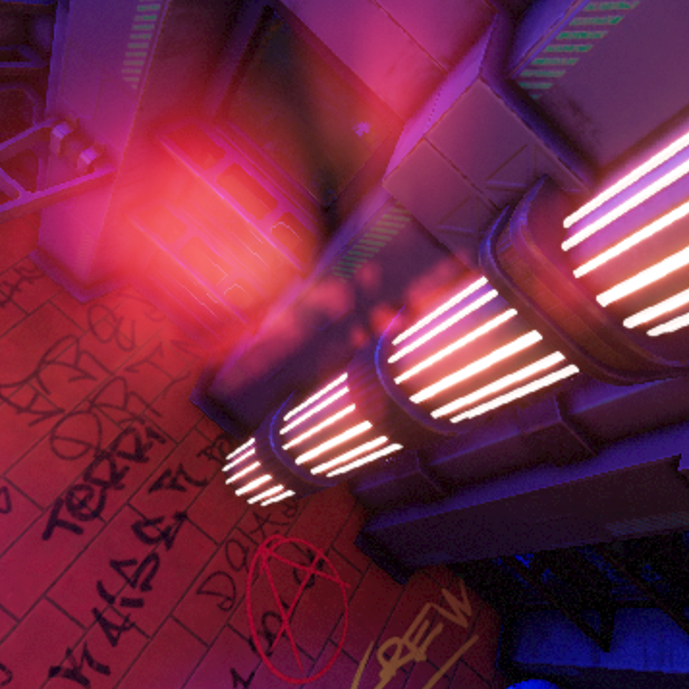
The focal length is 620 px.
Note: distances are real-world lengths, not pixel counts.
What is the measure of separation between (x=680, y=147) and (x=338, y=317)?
278 centimetres

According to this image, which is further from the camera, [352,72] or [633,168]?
[352,72]

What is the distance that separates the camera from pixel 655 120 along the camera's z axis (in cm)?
255

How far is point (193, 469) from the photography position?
659 centimetres

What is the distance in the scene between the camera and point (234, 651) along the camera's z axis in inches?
243

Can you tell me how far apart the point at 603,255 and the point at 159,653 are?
538cm

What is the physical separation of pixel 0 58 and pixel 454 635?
740 centimetres

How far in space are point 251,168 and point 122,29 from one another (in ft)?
4.38

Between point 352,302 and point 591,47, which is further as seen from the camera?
point 352,302

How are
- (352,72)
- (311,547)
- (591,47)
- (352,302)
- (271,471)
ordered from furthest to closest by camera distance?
(311,547) → (271,471) → (352,302) → (352,72) → (591,47)

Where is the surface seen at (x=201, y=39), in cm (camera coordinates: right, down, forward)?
(-93, -200, 396)

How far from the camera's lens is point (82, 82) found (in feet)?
14.3

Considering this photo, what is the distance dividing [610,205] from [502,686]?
21.8 ft

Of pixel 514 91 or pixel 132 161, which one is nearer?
pixel 514 91

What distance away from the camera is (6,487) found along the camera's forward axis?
227 inches

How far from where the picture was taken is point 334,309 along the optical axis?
4610mm

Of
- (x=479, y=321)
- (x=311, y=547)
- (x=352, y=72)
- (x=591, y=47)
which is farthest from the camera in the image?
(x=311, y=547)

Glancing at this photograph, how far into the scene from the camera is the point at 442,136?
298cm

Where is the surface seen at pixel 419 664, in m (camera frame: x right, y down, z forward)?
(0.84, 3.49, 6.96)

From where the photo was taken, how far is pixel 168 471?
646cm

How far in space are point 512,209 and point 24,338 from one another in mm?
5230

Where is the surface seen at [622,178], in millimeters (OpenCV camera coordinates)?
(1190, -714, 2566)

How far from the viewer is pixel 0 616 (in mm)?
5435
